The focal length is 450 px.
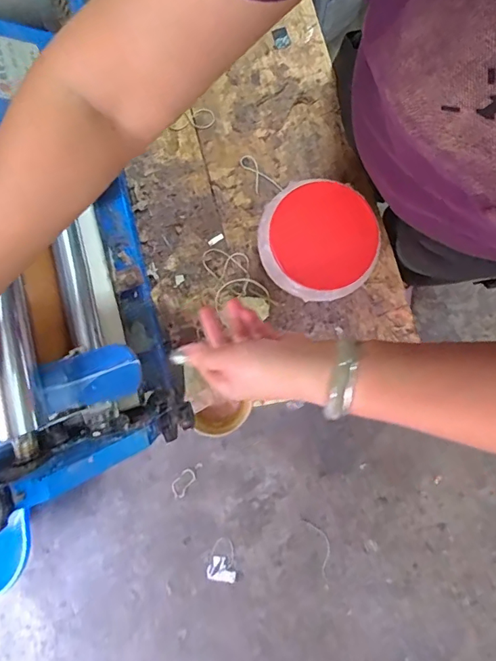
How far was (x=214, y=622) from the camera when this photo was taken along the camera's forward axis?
1.45 meters

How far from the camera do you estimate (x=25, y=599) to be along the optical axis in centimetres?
148.0

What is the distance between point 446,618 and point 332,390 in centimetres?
130.2

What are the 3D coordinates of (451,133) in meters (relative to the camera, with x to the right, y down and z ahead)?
(0.107, -0.105, 0.216)

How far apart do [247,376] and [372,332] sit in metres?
0.30

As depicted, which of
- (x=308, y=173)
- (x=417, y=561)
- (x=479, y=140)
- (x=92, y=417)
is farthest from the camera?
(x=417, y=561)

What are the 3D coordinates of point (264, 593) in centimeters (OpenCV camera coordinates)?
(5.0, 64.3, 142.9)

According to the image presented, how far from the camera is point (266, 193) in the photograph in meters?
0.65

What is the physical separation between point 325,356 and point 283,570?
116.5 cm

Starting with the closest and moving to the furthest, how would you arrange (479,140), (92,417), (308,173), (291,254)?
(479,140) → (291,254) → (92,417) → (308,173)

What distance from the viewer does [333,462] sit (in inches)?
55.01

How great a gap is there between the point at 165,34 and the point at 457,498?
145.2 cm

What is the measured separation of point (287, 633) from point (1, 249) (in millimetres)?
1398

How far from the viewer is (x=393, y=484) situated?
139.5 cm

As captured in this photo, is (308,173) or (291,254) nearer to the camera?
(291,254)

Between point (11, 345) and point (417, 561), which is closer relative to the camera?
point (11, 345)

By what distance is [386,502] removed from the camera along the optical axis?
4.579ft

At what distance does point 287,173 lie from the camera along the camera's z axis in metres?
0.64

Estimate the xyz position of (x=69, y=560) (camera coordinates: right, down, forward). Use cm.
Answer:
(-48.0, 57.3, 146.3)

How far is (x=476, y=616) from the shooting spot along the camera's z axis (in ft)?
4.63

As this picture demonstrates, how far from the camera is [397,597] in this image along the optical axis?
1421 mm

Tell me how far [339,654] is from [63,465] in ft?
4.06

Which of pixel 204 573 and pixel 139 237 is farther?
pixel 204 573
